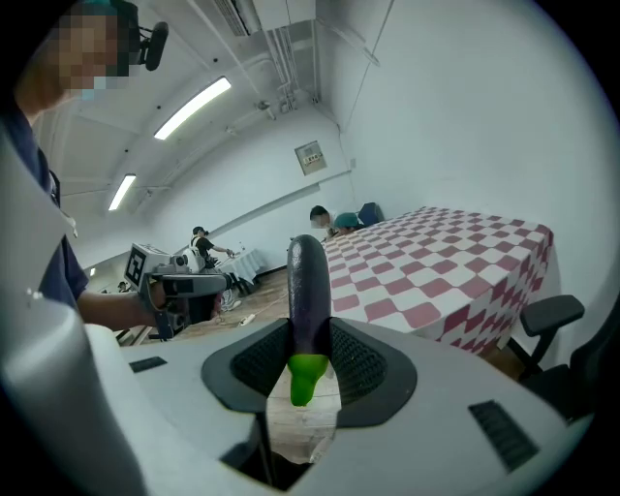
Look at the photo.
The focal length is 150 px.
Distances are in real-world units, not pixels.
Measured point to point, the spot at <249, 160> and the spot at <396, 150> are 9 ft apart.
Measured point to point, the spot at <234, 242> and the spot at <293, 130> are 9 ft apart.
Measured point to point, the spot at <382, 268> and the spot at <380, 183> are 6 ft apart.
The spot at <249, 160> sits 8 ft from the camera.
